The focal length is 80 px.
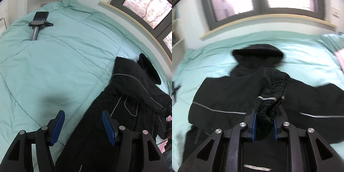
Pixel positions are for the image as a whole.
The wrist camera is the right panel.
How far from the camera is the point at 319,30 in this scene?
0.404m

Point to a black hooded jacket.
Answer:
[228, 95]

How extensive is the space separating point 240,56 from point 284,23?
44.6cm

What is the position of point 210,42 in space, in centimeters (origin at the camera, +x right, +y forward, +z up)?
(-51.4, 66.6, 45.6)

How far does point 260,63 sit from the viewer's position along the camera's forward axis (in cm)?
36.8

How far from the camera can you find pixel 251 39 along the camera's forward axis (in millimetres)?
552

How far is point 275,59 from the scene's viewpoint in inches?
13.61

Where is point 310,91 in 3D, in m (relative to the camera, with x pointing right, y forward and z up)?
(0.183, 0.238, -0.020)

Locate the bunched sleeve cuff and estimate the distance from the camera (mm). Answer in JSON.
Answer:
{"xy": [266, 104], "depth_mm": 97}

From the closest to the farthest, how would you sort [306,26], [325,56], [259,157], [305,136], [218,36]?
[305,136]
[259,157]
[325,56]
[306,26]
[218,36]

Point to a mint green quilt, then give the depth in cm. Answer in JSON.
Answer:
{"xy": [302, 57], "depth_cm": 37.9}

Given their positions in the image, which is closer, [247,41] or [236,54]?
[236,54]

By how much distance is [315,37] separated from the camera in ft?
1.370

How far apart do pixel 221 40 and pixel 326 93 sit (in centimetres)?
87.7

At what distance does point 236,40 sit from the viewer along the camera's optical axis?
23.23 inches

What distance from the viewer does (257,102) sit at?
4.13 inches

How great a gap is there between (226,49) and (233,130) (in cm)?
67.2

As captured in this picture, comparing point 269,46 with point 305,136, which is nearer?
point 305,136

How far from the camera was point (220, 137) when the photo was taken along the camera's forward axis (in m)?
0.058

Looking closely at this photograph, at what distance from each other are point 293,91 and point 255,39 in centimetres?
49.0
